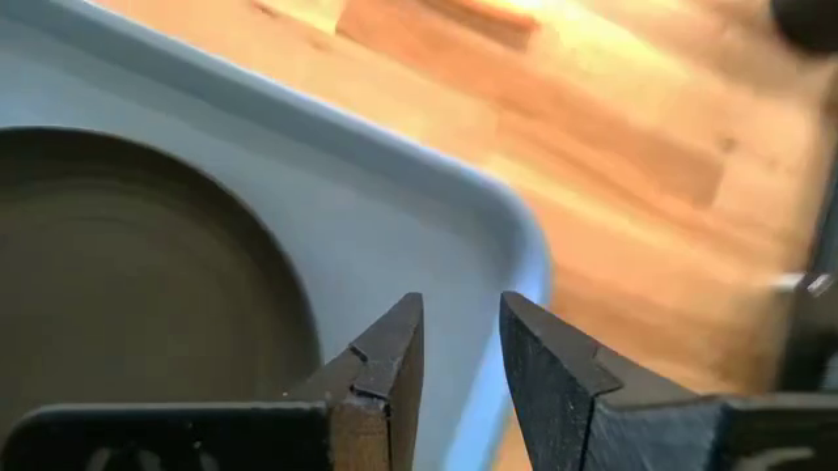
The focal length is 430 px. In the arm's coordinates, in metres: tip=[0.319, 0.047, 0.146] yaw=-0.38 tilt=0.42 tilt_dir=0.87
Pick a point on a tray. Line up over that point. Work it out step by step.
Tray: at (390, 223)
Going straight down, the gripper lands at: (408, 275)
Error right in the picture ≈ -0.011 m
Error up in the picture ≈ 0.032 m
Picture right, in the arm's axes = (cos(yaw), sin(yaw)) = (cos(-0.38), sin(-0.38)) = (0.929, -0.371)
Picture up, in the arm's axes = (-sin(yaw), cos(yaw)) = (0.371, 0.929)
Move = error right · picture right + error up · picture up = -0.011 · (0.929, -0.371) + 0.032 · (0.371, 0.929) = (0.002, 0.034) m
Target = tip + move = (0.319, 0.047) + (0.002, 0.034) = (0.321, 0.081) m
Distance to move = √(0.002² + 0.034²) = 0.034 m
Lined up before the move (within 0.02 m)? 0.034 ≥ 0.02, so no
